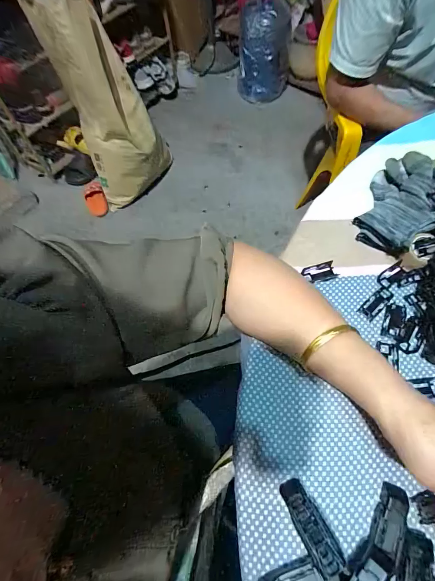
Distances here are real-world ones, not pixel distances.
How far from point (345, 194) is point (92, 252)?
13.82 inches

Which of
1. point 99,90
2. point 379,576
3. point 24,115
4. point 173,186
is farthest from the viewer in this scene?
point 173,186

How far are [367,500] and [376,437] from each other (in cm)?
5.2

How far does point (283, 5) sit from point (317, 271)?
2.646m

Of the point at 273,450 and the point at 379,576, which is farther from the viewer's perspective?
the point at 273,450

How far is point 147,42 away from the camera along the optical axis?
6.350 ft

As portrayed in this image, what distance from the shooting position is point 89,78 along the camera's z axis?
1243 mm

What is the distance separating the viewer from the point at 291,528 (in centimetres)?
21.8

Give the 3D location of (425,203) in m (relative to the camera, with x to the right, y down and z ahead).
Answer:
(0.251, -0.101, 0.333)

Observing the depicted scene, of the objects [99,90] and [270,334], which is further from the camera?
[99,90]

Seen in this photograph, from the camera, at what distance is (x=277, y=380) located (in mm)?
280

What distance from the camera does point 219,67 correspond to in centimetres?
224.2

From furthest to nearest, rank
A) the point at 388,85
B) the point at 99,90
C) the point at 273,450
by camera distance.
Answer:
the point at 99,90, the point at 388,85, the point at 273,450

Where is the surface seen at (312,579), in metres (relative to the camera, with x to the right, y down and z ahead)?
(0.072, 0.214, 0.192)

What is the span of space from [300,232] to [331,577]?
0.334 metres

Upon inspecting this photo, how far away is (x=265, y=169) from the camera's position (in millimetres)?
1815

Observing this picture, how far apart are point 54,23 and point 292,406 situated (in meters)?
1.456

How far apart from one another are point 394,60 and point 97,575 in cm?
104.9

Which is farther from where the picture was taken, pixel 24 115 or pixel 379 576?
pixel 24 115

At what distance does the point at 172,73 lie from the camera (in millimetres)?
2091

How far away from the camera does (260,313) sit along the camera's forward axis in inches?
10.76

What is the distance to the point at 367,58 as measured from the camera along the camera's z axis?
70.9 cm

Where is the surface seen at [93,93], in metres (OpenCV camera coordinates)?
(-0.452, -0.740, 1.274)
